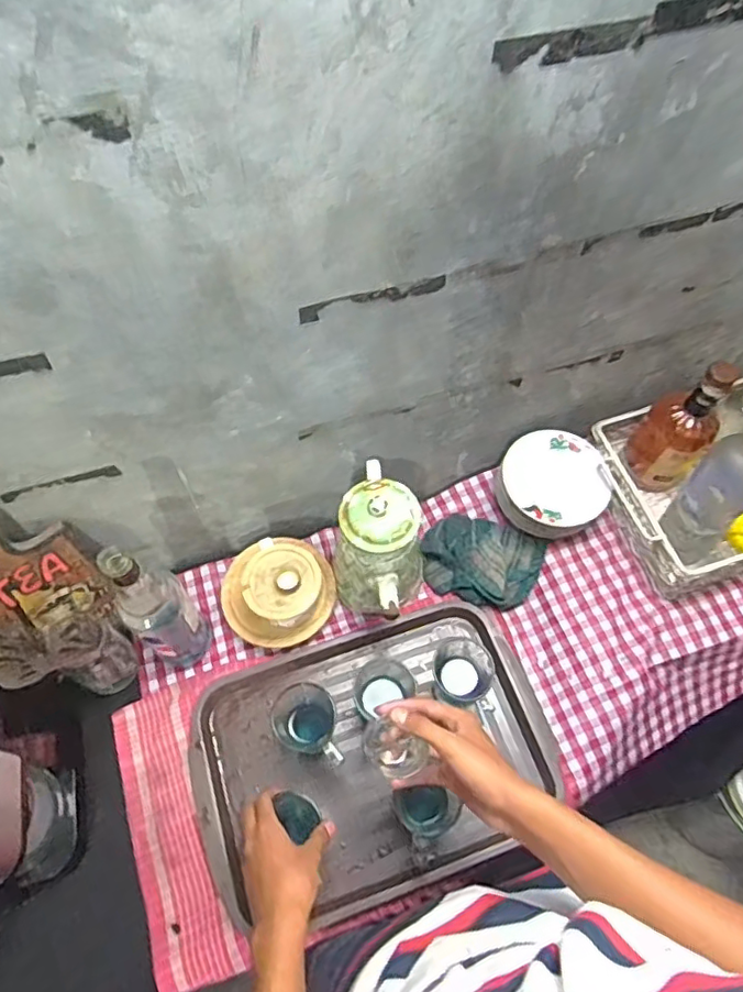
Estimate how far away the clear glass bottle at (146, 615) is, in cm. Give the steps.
Edges: (110, 547), (196, 663)
Actual size ≈ 17.1 cm
Size in the image = √((196 - 110)² + (663 - 547)²) = 144 px
Focal length ≈ 630 px
Distance = focal length · actual size / size in the image = 630 · 17.1 / 144 = 74.8 cm
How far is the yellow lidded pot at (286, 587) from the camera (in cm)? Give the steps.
Edges: (220, 593), (337, 594)
Actual size ≈ 15.6 cm
Size in the image = √((337 - 220)² + (594 - 593)²) = 117 px
Distance = focal length · actual size / size in the image = 630 · 15.6 / 117 = 84.0 cm
